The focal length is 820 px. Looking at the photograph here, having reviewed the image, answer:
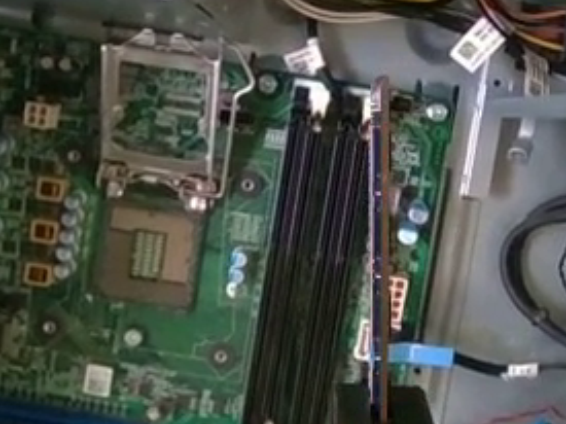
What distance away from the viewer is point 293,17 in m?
0.34

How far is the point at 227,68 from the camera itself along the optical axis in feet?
1.08

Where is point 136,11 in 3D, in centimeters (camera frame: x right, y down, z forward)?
(-4.7, -6.5, 26.3)

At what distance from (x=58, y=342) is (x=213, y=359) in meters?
0.07

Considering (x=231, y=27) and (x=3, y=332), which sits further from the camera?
(x=3, y=332)

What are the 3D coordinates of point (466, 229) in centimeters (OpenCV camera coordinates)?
(8.1, 0.7, 35.7)

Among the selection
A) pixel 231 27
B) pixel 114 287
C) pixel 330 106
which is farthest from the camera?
pixel 114 287

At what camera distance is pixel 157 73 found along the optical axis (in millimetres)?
339

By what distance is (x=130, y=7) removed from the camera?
251mm

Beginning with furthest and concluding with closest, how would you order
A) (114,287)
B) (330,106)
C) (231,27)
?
(114,287)
(330,106)
(231,27)

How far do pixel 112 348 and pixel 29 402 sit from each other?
0.04 meters

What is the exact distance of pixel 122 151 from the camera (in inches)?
13.44

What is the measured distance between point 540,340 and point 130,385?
18.0 centimetres

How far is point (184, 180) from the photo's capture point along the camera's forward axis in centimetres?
34.3

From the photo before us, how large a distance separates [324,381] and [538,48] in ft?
0.54

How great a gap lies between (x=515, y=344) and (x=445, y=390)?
0.04 meters

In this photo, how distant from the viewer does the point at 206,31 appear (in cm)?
29.7

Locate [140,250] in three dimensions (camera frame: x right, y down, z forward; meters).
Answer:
(-0.060, 0.016, 0.351)

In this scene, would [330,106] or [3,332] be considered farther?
[3,332]

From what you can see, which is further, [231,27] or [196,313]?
[196,313]

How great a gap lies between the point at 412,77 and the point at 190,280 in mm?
129

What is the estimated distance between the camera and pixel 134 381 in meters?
0.36

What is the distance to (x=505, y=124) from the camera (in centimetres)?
34.8
